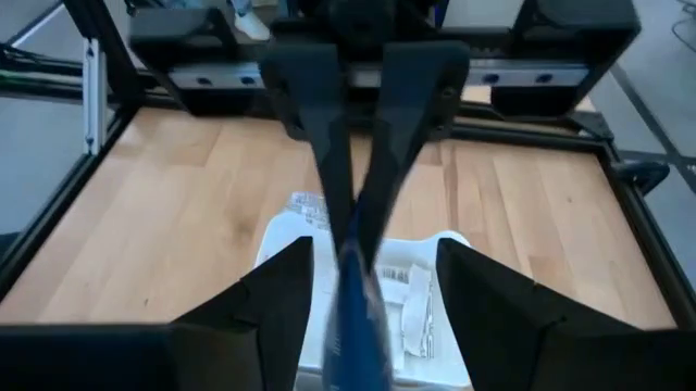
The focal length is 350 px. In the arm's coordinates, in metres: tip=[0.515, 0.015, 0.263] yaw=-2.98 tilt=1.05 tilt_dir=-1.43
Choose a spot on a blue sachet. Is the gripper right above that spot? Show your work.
Blue sachet: pixel (353, 310)
Where the gripper would land: (378, 265)
Gap right in the picture ≈ -0.007 m
Gap up in the picture ≈ -0.014 m
Picture right, in the arm's axes = (cos(yaw), sin(yaw)) = (cos(-2.98), sin(-2.98)) = (-0.987, -0.161)
Picture up, in the arm's axes = (-sin(yaw), cos(yaw)) = (0.161, -0.987)
Move = gap right * picture right + gap up * picture up = -0.007 * (-0.987, -0.161) + (-0.014) * (0.161, -0.987) = (0.005, 0.015) m
New position = tip + move = (0.515, 0.015) + (0.005, 0.015) = (0.520, 0.030) m
Length of the move = sqrt(0.005^2 + 0.015^2) = 0.016 m
Lined up (within 0.02 m)? 0.016 < 0.02, so yes
